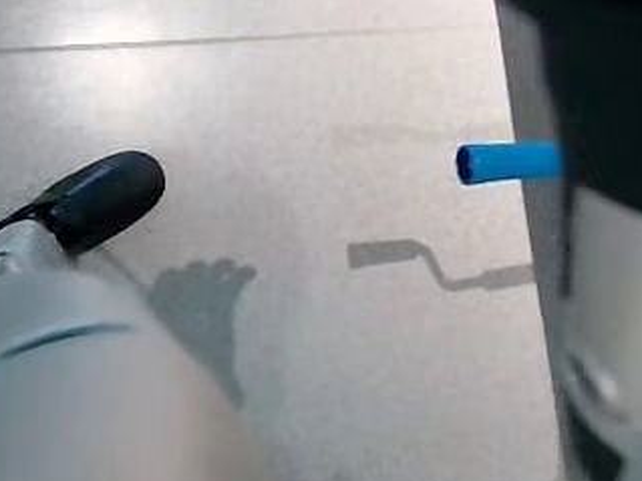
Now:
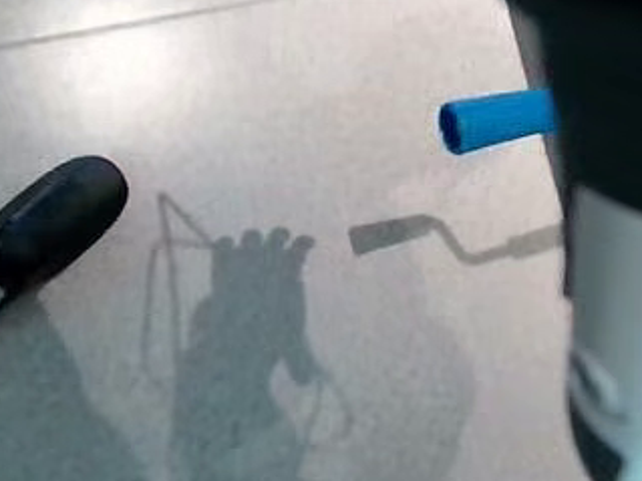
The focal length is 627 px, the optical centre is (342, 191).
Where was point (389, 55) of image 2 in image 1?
[401, 99]
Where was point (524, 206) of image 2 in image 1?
[499, 243]
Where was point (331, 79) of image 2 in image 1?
[348, 113]
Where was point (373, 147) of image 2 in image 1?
[377, 177]
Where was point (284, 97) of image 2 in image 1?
[307, 124]
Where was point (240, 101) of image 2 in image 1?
[268, 122]
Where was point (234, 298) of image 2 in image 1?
[240, 293]
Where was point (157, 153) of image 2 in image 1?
[192, 158]
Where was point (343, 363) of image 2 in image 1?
[327, 363]
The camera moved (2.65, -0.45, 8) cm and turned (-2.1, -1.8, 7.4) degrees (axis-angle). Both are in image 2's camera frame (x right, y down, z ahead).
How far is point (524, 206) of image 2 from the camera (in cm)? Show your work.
Match in image 1: (499, 243)
Lens distortion: small
Without the rotation = (499, 243) rotated by (2.1, 1.8, -7.4) degrees = (524, 198)
Shift in y = 198 − 206 = -8 px, too small to triangulate
Depth ≈ 62.7 cm
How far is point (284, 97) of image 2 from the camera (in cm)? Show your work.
Match in image 1: (307, 124)
Lens distortion: small
Without the rotation = (307, 124) rotated by (2.1, 1.8, -7.4) degrees = (317, 105)
Shift in x = 317 − 284 = 33 px
Pixels from centre = 317 − 342 = -25 px
Depth = (focal length × move right − pixels from centre × move ahead) ÷ shift = (627 × 2.65 − (-25) × 8) ÷ 33 = (1661.55 − (-200)) ÷ 33 = 1861.55 ÷ 33 = 56.4 cm
